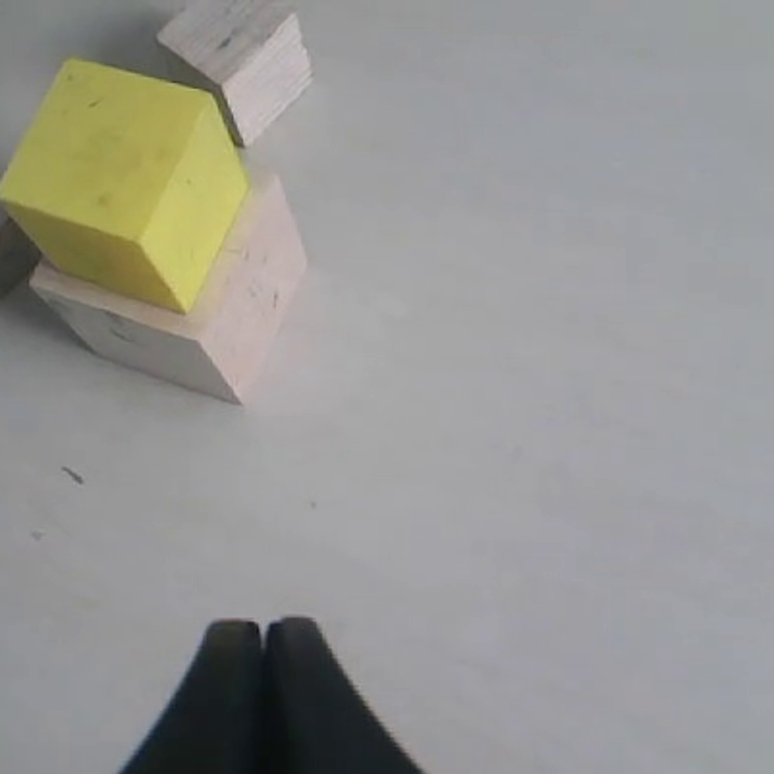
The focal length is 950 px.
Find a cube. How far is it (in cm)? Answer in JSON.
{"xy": [128, 184], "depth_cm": 32.2}
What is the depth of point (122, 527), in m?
0.434
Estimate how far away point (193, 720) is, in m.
0.090
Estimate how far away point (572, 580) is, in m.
0.382
